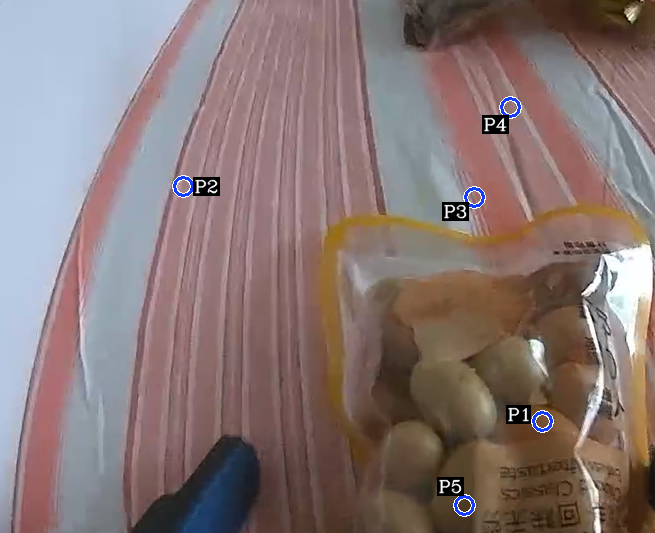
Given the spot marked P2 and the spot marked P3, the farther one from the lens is the spot marked P2.
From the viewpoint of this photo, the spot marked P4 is 191 mm away.
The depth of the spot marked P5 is 81 mm.
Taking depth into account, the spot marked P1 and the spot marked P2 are 160 mm apart.
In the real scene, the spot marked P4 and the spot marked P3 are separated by 58 mm, point to point.
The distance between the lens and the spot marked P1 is 86 mm.
